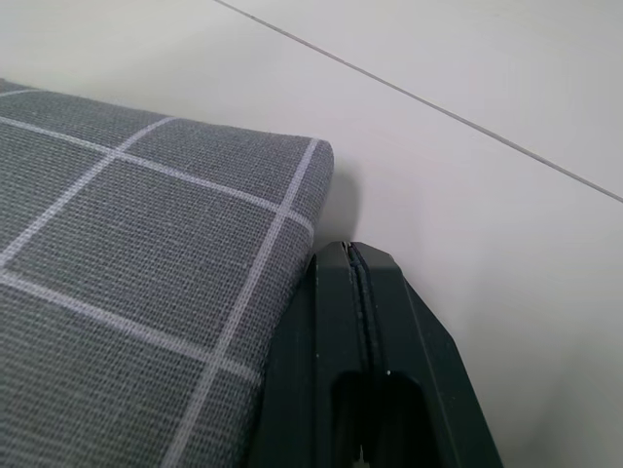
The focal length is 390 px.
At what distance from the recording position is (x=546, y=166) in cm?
13.6

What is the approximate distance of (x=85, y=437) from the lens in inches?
2.25

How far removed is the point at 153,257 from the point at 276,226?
0.03 meters

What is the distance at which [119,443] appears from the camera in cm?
5.7

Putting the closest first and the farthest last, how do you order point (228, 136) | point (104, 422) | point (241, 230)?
point (104, 422) < point (241, 230) < point (228, 136)

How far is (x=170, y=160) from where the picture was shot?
9.0cm

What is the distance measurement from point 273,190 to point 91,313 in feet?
0.14

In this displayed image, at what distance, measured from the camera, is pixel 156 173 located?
8.7cm

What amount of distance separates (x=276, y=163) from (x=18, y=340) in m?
0.06

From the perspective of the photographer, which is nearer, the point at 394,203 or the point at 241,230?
the point at 241,230

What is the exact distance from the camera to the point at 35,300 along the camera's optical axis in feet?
0.22

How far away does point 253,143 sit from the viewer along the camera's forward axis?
100 mm

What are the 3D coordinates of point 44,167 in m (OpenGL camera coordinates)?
(-0.059, 0.015, -0.085)

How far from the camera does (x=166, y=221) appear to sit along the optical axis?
0.258 ft

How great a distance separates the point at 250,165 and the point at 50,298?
0.161 ft

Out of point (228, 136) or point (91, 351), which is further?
point (228, 136)

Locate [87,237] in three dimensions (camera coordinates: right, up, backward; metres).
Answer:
(-0.043, -0.001, -0.074)

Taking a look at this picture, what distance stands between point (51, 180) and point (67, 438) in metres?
0.05

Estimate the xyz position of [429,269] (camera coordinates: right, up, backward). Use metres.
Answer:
(0.034, -0.010, -0.106)

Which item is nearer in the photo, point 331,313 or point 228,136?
point 331,313

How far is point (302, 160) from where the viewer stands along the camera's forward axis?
96 mm

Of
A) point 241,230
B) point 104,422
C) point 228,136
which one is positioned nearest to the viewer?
point 104,422
